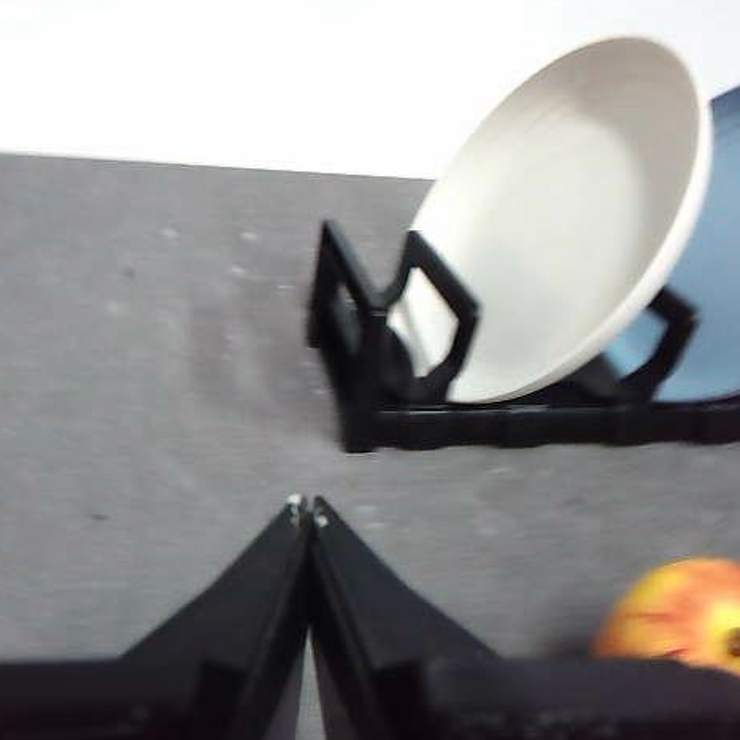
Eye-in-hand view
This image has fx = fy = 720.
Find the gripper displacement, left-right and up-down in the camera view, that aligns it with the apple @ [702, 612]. The in-plane displacement between the gripper axis and the apple @ [702, 612] amounts to 113 millimetres right and 64 millimetres down.
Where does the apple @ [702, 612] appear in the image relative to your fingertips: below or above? The apple @ [702, 612] appears below the fingertips in the image.
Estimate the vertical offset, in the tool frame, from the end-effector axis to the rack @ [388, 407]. The up/down move of the end effector in its own frame that lines it up with the rack @ [388, 407] is 71 millimetres down.
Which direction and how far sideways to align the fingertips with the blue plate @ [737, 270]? I need to move sideways to line up with the blue plate @ [737, 270], and the move is 241 millimetres right.
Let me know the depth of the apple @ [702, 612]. The z-distance from the camera to the apple @ [702, 612] is 207 millimetres.
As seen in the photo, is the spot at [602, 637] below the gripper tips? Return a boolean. True.
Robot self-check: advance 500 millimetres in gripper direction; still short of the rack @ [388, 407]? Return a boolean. False
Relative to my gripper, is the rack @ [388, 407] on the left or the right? In this image, the rack @ [388, 407] sits on the gripper's right.
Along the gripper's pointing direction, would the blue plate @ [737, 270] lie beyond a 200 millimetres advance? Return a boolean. True
